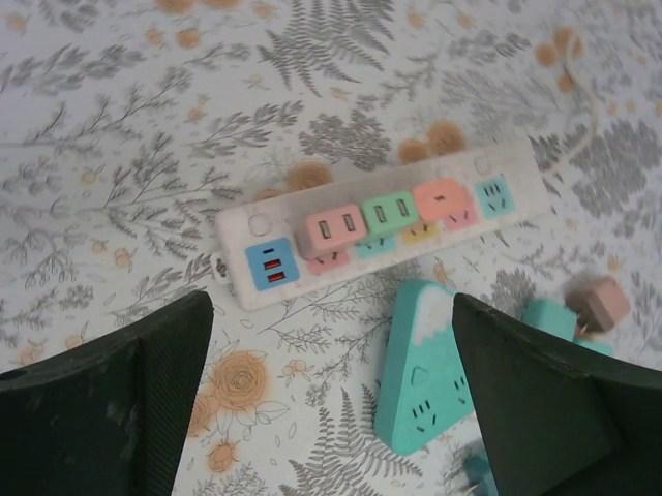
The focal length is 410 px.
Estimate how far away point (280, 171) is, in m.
0.349
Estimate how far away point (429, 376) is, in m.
0.314
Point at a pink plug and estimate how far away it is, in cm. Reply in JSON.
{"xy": [331, 229], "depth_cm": 27.2}
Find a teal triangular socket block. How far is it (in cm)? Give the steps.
Position in the image: (424, 371)
Endpoints: (417, 449), (445, 288)
Size in the image = sqrt((445 - 417)**2 + (449 - 288)**2) = 163 px
Real size ~ 12.7 cm
Distance from the camera = focal length * real size / size in the image = 410 * 12.7 / 163 = 31.9 cm
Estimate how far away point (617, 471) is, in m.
0.064
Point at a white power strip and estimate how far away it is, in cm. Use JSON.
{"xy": [272, 266], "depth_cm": 30.5}
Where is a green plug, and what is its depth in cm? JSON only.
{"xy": [387, 214], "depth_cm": 28.5}
